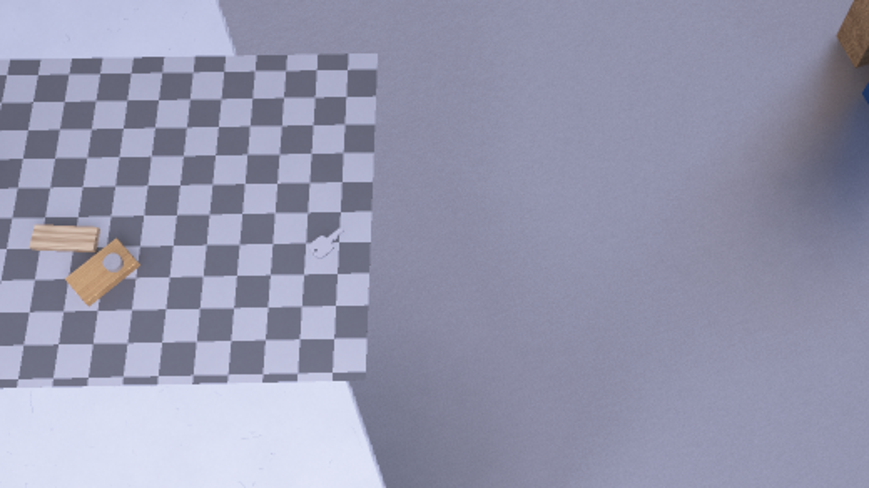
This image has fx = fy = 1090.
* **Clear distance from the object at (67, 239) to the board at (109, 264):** 0.7 cm
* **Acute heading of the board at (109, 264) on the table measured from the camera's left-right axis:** 42°
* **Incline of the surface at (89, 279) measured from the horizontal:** 0°
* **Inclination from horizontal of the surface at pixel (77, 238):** 0°
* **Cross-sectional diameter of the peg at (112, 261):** 1.9 cm
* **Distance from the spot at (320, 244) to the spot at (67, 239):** 27.0 cm
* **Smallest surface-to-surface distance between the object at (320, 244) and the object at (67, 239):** 22.8 cm
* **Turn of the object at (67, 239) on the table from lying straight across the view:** 4°
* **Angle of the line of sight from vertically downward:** 21°
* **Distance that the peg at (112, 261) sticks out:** 0.8 cm
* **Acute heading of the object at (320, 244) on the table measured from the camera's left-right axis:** 40°
